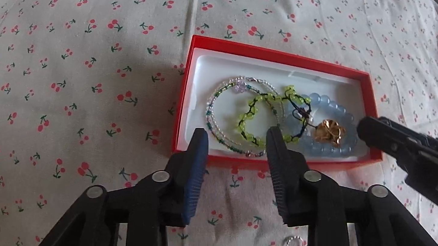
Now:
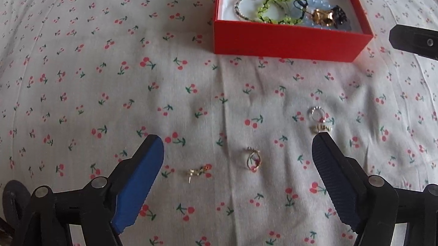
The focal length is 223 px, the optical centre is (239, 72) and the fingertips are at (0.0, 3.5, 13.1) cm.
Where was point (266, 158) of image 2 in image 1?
out of view
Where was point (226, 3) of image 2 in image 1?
[194, 101]
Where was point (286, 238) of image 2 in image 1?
out of view
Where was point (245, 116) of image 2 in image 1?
out of view
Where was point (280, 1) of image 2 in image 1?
[273, 99]
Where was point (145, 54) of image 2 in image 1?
[83, 157]
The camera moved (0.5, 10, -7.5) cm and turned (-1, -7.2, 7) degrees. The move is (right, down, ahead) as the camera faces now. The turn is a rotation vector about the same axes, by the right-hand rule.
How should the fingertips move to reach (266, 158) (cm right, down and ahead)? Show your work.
Same point in image 1: out of view, so can't triangulate
Estimated depth ≈ 19.6 cm
Right of the camera ≈ 2.5 cm
Down from the camera ≈ 8.0 cm
Offset = (right, down, depth) − fingertips = (2.5, 8.0, 19.6) − (0.0, 3.5, 13.1) = (2.5, 4.5, 6.5) cm
Between the fingers? no
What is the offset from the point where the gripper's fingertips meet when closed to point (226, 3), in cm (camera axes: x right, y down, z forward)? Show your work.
Same point in image 1: (194, 101)
Lens distortion: small
Corrected for the turn = (194, 101) rotated by (1, 7.2, -7) degrees = (226, 100)
Disparity in y = 100 − 3 = 97 px
Pixels from centre = 100 − 72 = 28 px
Depth = (focal length × move down − pixels from centre × move ahead) ÷ disparity = (223 × 10 − 28 × (-7.5)) ÷ 97 = (2230 − (-210)) ÷ 97 = 2440 ÷ 97 = 25.2 cm
Right of the camera ≈ -1.5 cm
Down from the camera ≈ -8.1 cm
Offset = (right, down, depth) − fingertips = (-1.5, -8.1, 25.2) − (0.0, 3.5, 13.1) = (-1.5, -11.6, 12.1) cm
Between the fingers? no
